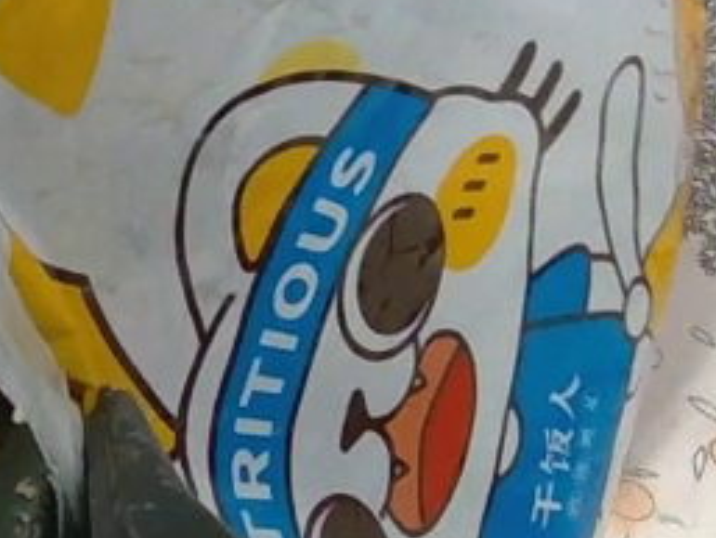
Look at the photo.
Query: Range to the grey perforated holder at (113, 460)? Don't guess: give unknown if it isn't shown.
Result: unknown
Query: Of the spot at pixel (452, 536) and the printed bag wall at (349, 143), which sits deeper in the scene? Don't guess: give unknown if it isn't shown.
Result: the spot at pixel (452, 536)
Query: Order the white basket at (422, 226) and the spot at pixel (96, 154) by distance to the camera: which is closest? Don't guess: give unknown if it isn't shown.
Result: unknown
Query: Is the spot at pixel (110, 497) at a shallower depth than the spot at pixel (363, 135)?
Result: yes
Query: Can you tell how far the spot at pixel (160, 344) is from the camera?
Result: about 152 mm
